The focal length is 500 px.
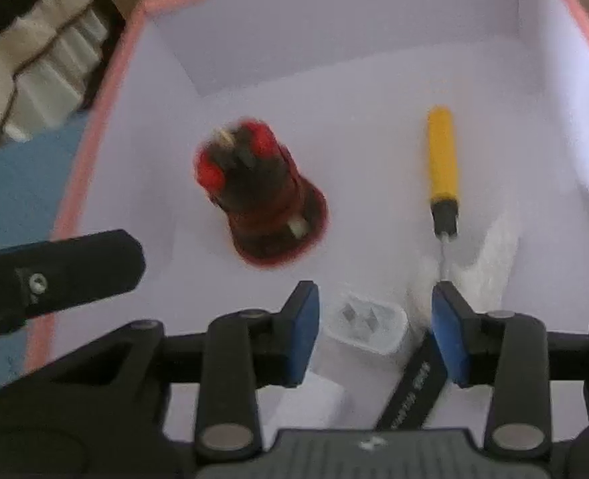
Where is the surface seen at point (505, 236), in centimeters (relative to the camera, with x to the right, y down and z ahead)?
(11.5, 0.0, 25.5)

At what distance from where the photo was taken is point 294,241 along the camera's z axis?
12.98 inches

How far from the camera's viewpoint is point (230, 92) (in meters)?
0.438

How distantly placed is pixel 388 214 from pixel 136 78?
0.210 metres

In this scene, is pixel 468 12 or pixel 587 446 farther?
pixel 468 12

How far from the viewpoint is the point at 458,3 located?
1.127 feet

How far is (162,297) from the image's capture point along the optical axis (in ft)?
1.151

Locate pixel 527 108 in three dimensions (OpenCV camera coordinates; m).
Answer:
(0.169, -0.094, 0.326)

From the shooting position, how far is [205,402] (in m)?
0.069

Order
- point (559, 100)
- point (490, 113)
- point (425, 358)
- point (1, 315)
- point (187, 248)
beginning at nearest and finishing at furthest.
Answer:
1. point (1, 315)
2. point (425, 358)
3. point (559, 100)
4. point (490, 113)
5. point (187, 248)

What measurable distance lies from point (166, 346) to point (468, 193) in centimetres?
26.7

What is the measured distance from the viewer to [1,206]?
0.495 m

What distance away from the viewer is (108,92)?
314mm

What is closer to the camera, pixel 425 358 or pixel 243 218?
pixel 425 358

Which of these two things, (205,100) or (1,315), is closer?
(1,315)

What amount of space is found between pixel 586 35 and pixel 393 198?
0.166m

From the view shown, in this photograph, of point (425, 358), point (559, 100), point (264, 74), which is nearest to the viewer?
point (425, 358)

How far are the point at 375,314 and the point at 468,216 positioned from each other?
10.3 cm

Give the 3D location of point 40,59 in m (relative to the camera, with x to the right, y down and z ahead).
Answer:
(-0.473, -0.303, 0.776)

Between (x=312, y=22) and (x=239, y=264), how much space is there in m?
0.198

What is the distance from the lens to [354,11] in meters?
0.360

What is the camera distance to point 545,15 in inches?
10.65

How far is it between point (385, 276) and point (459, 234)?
5.4cm
